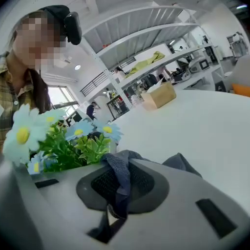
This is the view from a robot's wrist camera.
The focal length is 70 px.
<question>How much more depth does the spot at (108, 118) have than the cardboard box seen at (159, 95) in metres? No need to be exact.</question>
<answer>About 2.5 m further away.</answer>
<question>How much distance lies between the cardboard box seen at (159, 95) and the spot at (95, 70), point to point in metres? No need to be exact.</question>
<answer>That's roughly 7.7 m.</answer>
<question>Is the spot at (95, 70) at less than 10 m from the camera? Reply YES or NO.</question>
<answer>YES</answer>
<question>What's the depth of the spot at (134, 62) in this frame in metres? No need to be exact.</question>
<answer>Depth: 5.8 m.</answer>
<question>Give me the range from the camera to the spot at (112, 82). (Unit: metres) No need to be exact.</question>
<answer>0.7 m.</answer>
